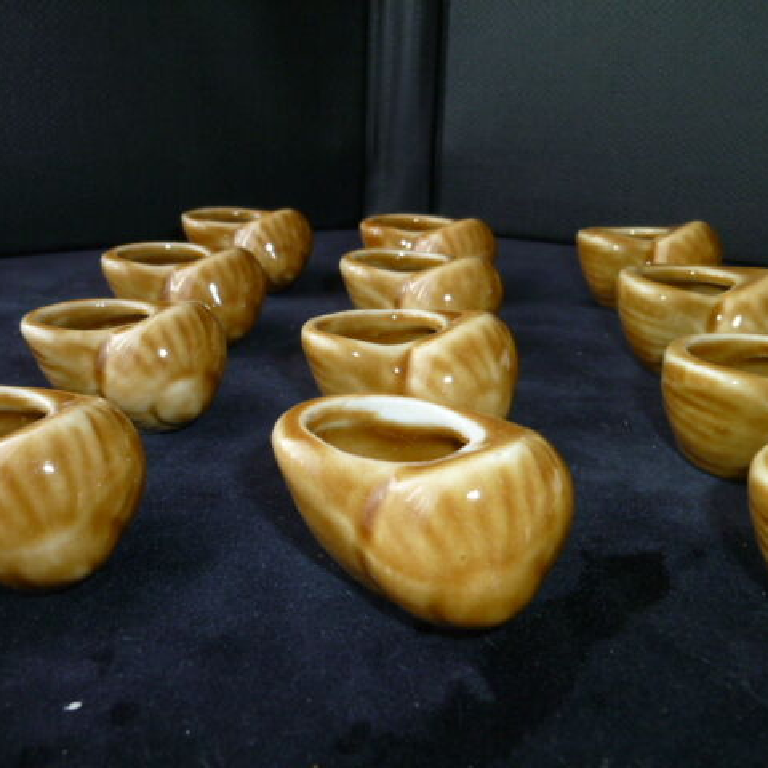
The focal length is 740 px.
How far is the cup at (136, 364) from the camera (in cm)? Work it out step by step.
Edge pixels: (19, 333), (227, 344)
True span ≈ 6.1 cm
Span in pixels = √((227 - 19)² + (344 - 333)²) = 208 px
Depth = focal length · true span / span in pixels = 740 · 6.1 / 208 = 21.7 cm
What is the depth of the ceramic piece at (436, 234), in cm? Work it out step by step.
Edge pixels: (359, 226), (496, 241)
True span ≈ 6.2 cm
Span in pixels = √((496 - 359)² + (241 - 226)²) = 138 px
Depth = focal length · true span / span in pixels = 740 · 6.2 / 138 = 33.2 cm
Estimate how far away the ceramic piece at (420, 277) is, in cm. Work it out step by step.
Edge pixels: (341, 277), (502, 283)
True span ≈ 6.0 cm
Span in pixels = √((502 - 341)² + (283 - 277)²) = 161 px
Depth = focal length · true span / span in pixels = 740 · 6.0 / 161 = 27.6 cm
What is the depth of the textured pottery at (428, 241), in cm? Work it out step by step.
Edge pixels: (358, 226), (497, 242)
True span ≈ 6.2 cm
Span in pixels = √((497 - 358)² + (242 - 226)²) = 140 px
Depth = focal length · true span / span in pixels = 740 · 6.2 / 140 = 32.8 cm
